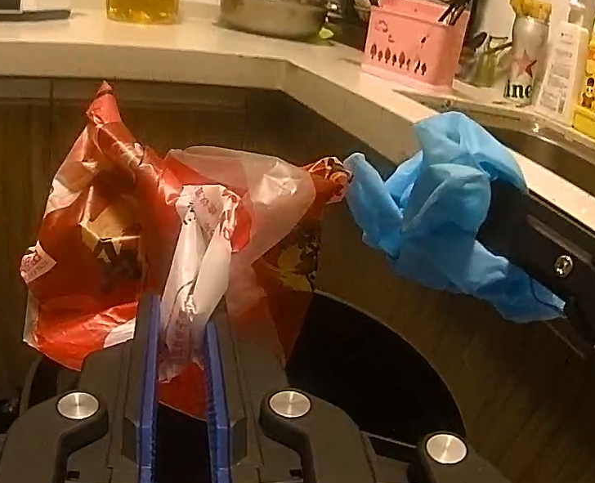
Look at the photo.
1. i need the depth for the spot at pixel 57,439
6.6 cm
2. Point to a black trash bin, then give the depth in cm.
382,371, 31.9 cm
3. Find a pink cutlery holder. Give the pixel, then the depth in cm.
415,36, 71.3 cm
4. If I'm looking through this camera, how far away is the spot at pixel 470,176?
12.2 cm
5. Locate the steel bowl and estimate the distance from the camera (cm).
272,7, 99.5 cm
